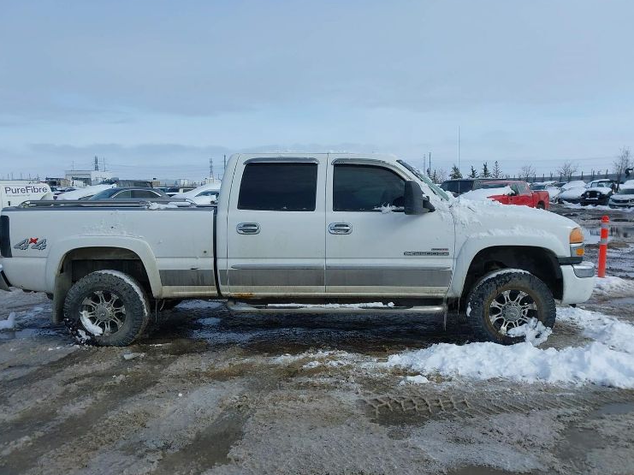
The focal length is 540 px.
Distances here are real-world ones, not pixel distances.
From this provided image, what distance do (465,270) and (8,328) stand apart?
5345 millimetres

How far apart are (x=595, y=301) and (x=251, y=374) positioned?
545 centimetres

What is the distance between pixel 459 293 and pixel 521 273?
63cm

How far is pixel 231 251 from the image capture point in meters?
5.39

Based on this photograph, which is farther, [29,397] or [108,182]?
[108,182]

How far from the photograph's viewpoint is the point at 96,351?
544cm

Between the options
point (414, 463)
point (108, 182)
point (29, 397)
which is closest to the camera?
point (414, 463)

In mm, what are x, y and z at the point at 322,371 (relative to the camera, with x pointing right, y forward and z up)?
(45, 4855, -1201)

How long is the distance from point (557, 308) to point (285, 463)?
17.1 ft

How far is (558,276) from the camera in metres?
5.52

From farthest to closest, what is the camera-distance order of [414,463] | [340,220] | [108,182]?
1. [108,182]
2. [340,220]
3. [414,463]

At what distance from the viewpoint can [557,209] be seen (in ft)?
105

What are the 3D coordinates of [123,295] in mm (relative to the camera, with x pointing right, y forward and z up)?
(-1976, 5446, -594)

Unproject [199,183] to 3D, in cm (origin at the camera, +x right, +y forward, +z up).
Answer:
(-1702, 7749, 782)

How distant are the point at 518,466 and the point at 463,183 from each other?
1765 centimetres

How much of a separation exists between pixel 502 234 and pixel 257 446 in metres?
3.20

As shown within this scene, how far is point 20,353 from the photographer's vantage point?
544cm

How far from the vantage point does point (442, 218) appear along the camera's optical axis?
5.41m

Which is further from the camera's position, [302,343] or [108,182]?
[108,182]

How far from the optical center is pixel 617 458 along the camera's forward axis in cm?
339

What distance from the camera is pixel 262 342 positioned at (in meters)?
5.78

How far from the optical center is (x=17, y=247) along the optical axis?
5508 mm
